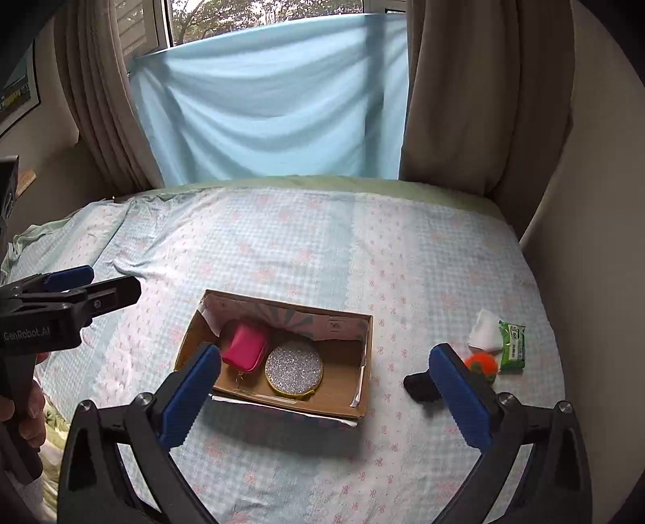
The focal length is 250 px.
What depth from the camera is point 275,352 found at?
44.3 cm

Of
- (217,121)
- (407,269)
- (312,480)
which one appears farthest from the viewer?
(217,121)

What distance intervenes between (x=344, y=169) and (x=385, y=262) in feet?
2.048

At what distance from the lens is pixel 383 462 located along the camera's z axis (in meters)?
0.312

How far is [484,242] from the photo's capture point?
1.898ft

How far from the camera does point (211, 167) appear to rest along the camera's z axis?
1.059 metres

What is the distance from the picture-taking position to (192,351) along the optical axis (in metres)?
0.386

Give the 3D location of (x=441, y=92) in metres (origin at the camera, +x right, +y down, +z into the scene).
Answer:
(0.345, -0.531, 0.514)

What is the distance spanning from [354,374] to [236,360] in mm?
210

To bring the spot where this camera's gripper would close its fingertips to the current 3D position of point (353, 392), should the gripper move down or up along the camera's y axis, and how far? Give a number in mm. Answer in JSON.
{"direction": "down", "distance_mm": 169}

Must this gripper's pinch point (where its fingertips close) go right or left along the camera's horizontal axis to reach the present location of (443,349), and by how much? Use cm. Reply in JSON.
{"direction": "right", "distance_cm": 5.4}

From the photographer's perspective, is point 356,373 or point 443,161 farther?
point 443,161

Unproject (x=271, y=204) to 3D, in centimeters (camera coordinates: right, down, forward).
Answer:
(-15.8, -21.5, 72.4)

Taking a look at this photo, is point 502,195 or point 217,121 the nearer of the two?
point 502,195

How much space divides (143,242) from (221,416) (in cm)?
65.3

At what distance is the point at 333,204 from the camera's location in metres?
0.701

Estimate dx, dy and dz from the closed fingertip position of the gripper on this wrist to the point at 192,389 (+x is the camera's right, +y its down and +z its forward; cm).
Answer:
(-5.3, 0.9, -4.9)

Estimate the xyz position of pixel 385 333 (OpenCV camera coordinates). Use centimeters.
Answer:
(12.1, 11.3, 46.3)

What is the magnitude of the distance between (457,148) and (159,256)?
0.991m

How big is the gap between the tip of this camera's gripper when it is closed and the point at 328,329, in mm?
304

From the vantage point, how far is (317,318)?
1.329 ft

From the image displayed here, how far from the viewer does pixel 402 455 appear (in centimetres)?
31.6

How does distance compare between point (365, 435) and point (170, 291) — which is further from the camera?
point (170, 291)

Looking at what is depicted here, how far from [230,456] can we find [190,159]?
49.54 inches

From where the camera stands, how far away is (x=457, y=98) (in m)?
0.504

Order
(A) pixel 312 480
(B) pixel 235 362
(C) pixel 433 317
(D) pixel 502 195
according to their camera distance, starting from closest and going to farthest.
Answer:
1. (A) pixel 312 480
2. (B) pixel 235 362
3. (C) pixel 433 317
4. (D) pixel 502 195

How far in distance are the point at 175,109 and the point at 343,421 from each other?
4.297ft
